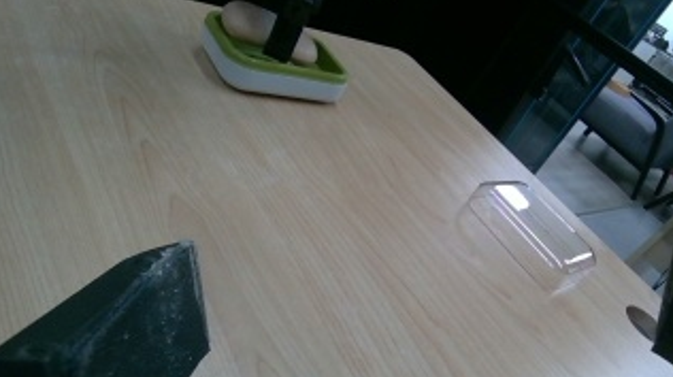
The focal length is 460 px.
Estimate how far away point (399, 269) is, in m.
0.35
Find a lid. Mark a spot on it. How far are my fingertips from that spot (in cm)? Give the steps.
Where the fingertips would meet: at (442, 269), depth ≈ 11.2 cm
Lid: at (531, 237), depth ≈ 44.2 cm
Forward = object depth − fingertip depth = 44.2 − 11.2 = 33.0 cm
Right of the fingertips ≈ 11.1 cm
Down from the fingertips ≈ -1.1 cm
Total distance = √(forward² + right² + down²) = √(33.0² + 11.1² + (-1.1)²) = 34.8 cm
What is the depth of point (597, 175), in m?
3.05
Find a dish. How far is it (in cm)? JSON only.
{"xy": [275, 62], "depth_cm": 42.9}
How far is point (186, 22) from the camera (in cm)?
48.2
